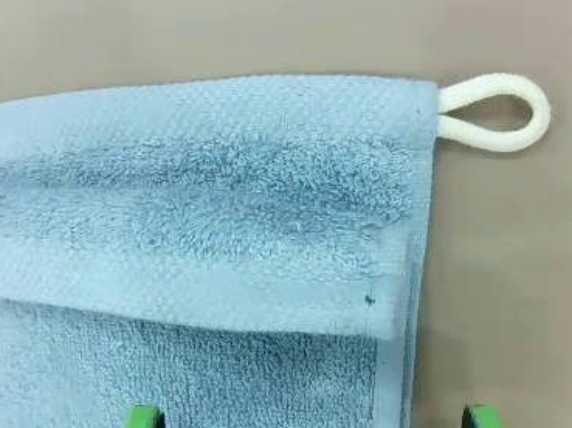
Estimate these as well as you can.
Q: What depth does the camera see the point at <250, 193> at? Give it in mm.
A: 156
Q: Taking 70 mm as the threshold, is the point at <163, 391> beyond it from the camera? Yes or no?
A: yes
Q: Tell me the distance from the viewpoint to the point at <521, 168>. Give it in mm.
A: 143
Q: Depth to the point at <106, 317>, please. Give it in mm.
A: 168
Q: How far is the point at <10, 59> from where the picture was taken? Give it in mm.
A: 174
Q: Guess how far the point at <323, 72> is from the lens. Give it in mm.
A: 152
Q: How far from the camera would you say the point at <166, 283> is? Give it in mm.
A: 156
Q: Could you work out the distance between the point at <323, 72> and the point at <106, 317>? Give it in mm.
A: 99
